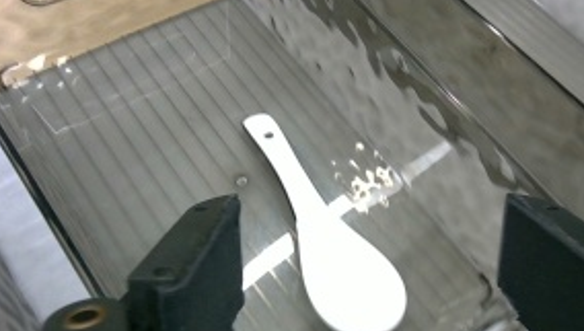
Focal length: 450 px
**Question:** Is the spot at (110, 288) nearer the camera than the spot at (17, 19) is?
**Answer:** yes

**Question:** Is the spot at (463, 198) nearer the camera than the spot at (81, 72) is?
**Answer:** yes

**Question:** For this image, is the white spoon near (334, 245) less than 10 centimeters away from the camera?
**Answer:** no

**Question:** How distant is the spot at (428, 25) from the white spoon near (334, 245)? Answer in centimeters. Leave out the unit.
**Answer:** 12.8

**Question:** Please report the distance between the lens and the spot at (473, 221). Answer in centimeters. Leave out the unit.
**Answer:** 21.0

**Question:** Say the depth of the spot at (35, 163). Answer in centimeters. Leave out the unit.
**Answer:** 23.5

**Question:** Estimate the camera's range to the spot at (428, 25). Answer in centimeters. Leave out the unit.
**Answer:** 23.8

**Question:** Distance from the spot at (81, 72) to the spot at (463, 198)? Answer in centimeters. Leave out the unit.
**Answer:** 21.8

